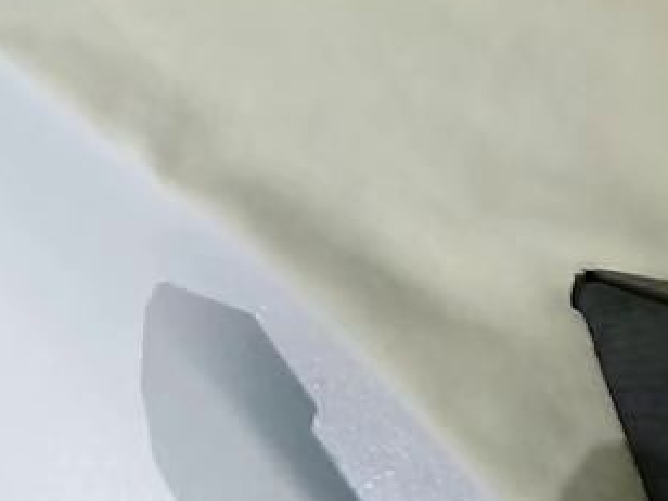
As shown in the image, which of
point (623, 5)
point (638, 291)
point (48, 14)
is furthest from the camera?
point (48, 14)

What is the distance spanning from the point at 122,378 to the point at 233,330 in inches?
0.98

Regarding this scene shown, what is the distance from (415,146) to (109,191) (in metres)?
0.067

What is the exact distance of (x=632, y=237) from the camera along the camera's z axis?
0.102 m

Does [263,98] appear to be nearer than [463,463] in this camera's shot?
No

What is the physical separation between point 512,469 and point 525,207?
0.137 ft

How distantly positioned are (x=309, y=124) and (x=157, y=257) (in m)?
0.040

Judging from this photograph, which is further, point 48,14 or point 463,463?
point 48,14

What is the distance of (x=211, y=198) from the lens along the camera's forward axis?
0.424 ft

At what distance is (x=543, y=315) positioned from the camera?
103 mm

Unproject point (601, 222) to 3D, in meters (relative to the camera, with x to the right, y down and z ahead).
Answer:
(0.042, -0.004, 0.104)

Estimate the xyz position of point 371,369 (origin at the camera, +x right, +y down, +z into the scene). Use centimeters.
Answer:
(0.6, 2.0, 10.7)

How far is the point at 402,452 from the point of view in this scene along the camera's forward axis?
0.335 ft

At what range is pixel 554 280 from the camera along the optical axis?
104 millimetres

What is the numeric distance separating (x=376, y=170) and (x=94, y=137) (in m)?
0.068

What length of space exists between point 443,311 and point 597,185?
0.031 m

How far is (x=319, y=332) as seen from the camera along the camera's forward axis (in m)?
0.113

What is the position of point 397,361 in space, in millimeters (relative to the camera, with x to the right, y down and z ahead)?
(10, 18, 106)

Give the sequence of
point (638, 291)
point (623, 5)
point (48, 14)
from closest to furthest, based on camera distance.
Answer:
point (638, 291) < point (623, 5) < point (48, 14)

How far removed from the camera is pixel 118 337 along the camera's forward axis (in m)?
0.128

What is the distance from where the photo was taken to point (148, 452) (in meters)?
0.118

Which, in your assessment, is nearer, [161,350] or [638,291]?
[638,291]

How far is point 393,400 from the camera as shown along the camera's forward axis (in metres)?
0.105
